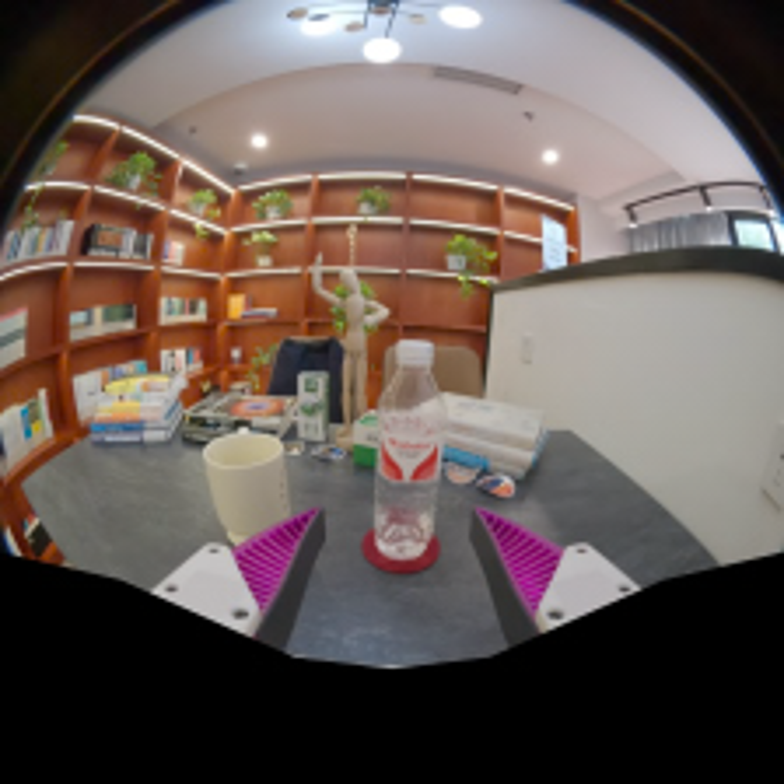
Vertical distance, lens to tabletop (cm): 25
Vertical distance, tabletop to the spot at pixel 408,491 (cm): 10
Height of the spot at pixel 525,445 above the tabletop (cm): 6
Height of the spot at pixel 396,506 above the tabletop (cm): 8
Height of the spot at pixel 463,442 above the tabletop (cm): 4
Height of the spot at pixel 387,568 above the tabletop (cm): 0
